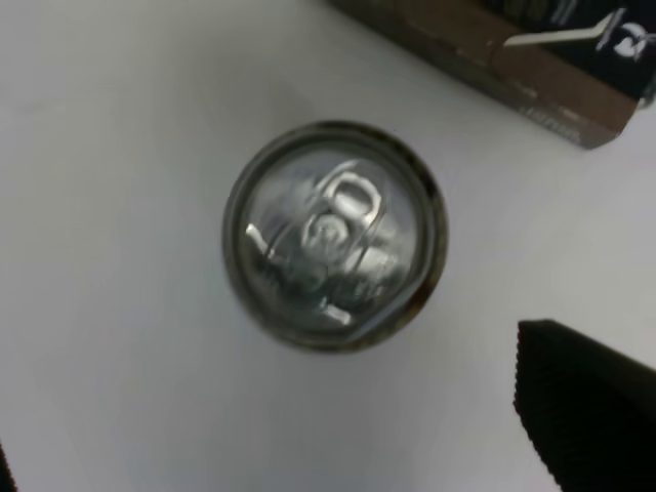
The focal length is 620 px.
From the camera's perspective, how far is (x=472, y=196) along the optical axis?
0.899 ft

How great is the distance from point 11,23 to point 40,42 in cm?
1.8

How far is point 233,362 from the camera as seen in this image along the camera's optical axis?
0.923 feet

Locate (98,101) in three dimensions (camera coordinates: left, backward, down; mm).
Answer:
(107, -291, -67)

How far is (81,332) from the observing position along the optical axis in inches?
11.26

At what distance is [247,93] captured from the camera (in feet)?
0.935

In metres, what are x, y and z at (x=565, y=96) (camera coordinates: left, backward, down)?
(-0.085, -0.228, -0.054)

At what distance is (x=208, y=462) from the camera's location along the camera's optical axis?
0.917ft

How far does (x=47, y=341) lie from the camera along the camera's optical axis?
28.6cm

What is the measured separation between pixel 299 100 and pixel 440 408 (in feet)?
0.494

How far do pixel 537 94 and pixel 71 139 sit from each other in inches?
8.05

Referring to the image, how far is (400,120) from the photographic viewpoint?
10.94 inches

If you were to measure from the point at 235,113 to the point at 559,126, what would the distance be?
0.139 metres

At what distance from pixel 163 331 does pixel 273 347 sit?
1.99 inches

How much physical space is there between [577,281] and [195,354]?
0.171m

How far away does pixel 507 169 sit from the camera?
0.273 metres

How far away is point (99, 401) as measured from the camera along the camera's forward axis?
0.284m

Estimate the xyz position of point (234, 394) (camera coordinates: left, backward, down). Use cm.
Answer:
(4.3, -28.1, 6.6)
